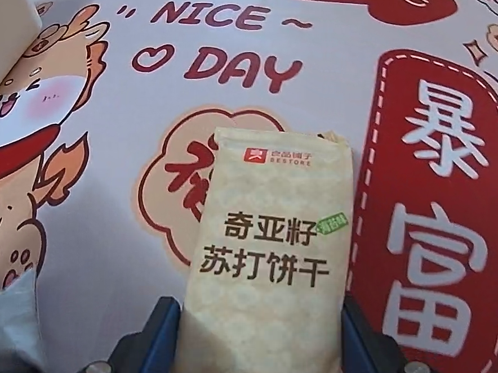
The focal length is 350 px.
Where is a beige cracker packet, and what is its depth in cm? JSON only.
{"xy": [256, 363], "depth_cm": 10.2}
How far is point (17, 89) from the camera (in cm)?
21.9
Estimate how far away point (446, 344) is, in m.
0.129
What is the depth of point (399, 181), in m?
0.162
